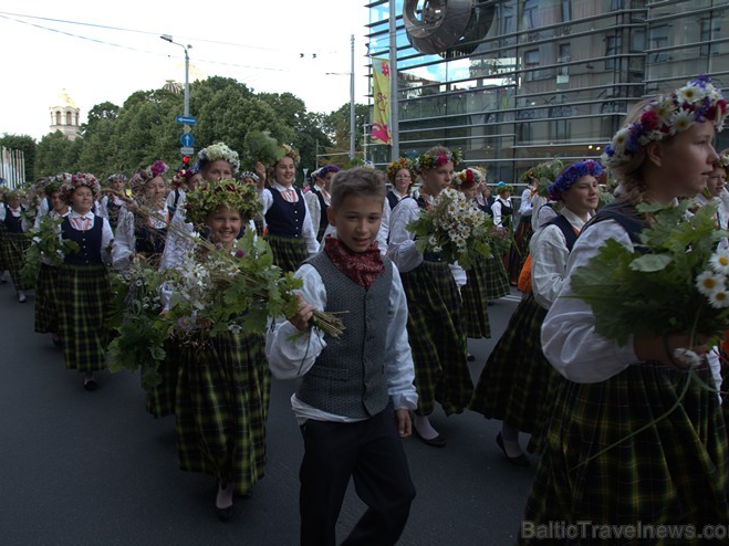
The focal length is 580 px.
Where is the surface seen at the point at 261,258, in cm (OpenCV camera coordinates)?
(-41, -6, 227)

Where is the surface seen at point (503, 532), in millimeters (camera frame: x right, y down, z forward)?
(799, 1487, 3320)

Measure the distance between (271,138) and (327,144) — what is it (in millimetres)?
58071

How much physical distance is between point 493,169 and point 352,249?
1989 centimetres

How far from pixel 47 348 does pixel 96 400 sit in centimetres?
253

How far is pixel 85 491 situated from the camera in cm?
389

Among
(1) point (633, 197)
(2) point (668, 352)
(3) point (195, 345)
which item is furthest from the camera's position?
(3) point (195, 345)

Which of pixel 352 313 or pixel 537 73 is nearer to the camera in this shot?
pixel 352 313

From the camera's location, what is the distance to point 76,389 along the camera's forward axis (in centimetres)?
604

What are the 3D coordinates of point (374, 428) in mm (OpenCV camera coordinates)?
(44, 684, 2545)

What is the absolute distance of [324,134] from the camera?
64.2 meters

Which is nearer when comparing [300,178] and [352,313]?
[352,313]

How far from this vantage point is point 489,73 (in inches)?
836

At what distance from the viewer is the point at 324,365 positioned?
2522 mm

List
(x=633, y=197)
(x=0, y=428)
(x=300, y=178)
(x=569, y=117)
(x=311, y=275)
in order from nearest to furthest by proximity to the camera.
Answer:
1. (x=633, y=197)
2. (x=311, y=275)
3. (x=0, y=428)
4. (x=569, y=117)
5. (x=300, y=178)

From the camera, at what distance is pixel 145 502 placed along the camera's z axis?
3.75m

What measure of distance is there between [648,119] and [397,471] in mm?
1701

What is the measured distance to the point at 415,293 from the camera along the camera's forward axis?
181 inches

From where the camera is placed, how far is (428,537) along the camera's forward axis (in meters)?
3.28

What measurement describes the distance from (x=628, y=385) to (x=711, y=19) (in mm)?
17690

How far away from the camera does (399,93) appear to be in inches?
1004

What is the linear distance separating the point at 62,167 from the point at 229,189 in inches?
2772
